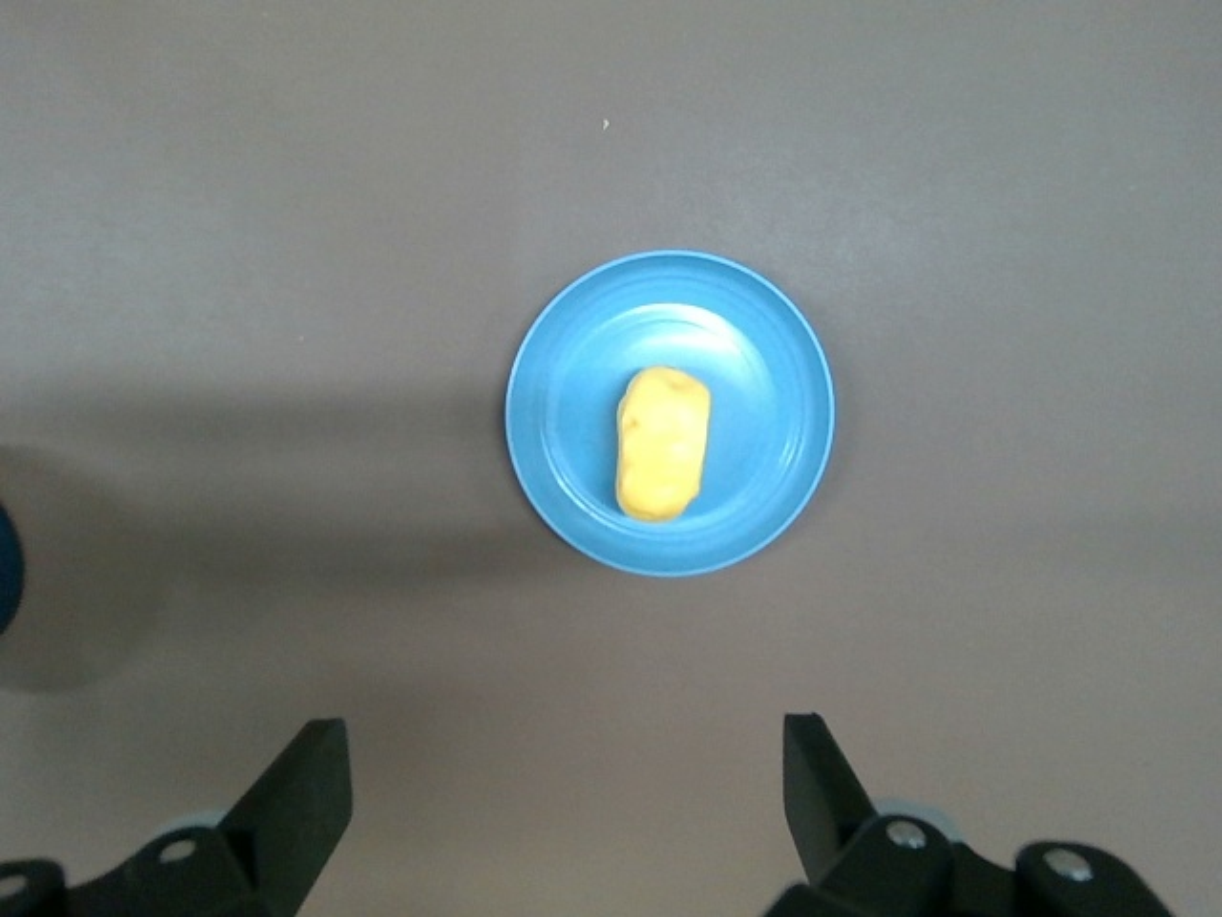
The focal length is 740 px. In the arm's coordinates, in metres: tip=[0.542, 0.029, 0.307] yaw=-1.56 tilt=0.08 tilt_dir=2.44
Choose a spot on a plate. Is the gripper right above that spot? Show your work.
Plate: pixel (697, 314)
Where the gripper would land: (615, 482)
Error right in the picture ≈ 0.050 m
Error up in the picture ≈ 0.096 m
Picture right, in the arm's axes = (cos(yaw), sin(yaw)) = (cos(-1.56), sin(-1.56)) = (0.011, -1.000)
Picture up, in the arm's axes = (-sin(yaw), cos(yaw)) = (1.000, 0.011)
Move = error right × picture right + error up × picture up = 0.050 × (0.011, -1.000) + 0.096 × (1.000, 0.011) = (0.097, -0.049) m
New position = tip + move = (0.542, 0.029) + (0.097, -0.049) = (0.639, -0.020) m
Distance to move = √(0.097² + (-0.049)²) = 0.109 m
Lined up (within 0.02 m)? 0.109 ≥ 0.02, so no
